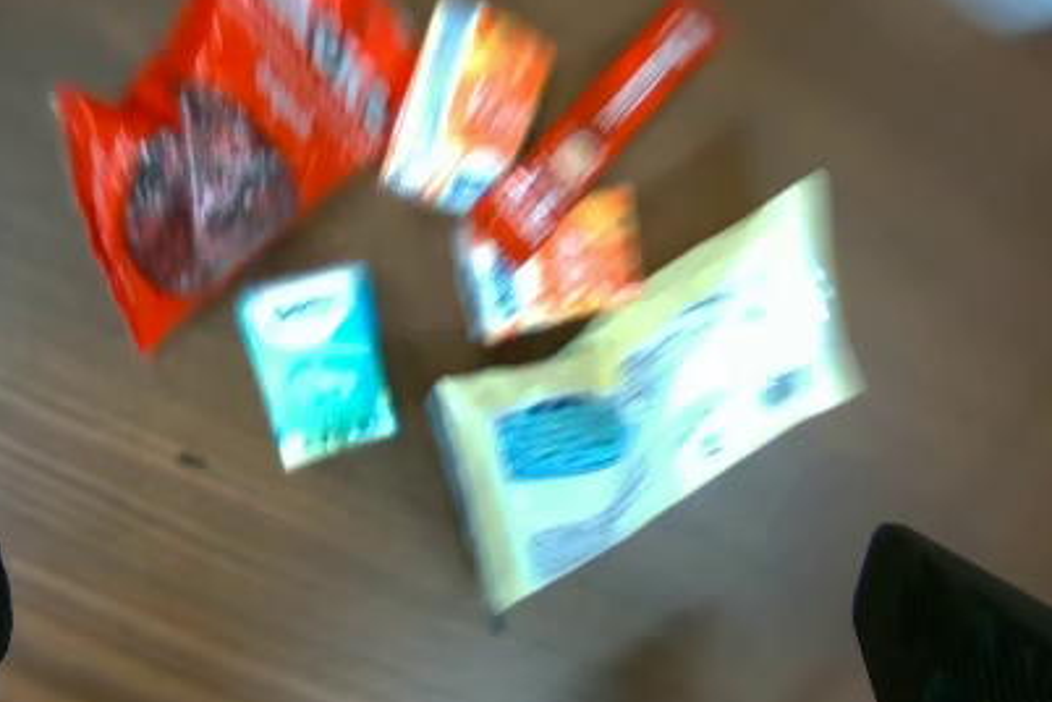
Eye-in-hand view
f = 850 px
Starting at the teal tissue pack in the picture, which direction, left or right, leads horizontally to the red packet seen at <522, 208>?
Answer:
Right
Should the camera swing right or left to carry the teal tissue pack away from the centre of the view?
Answer:
Right
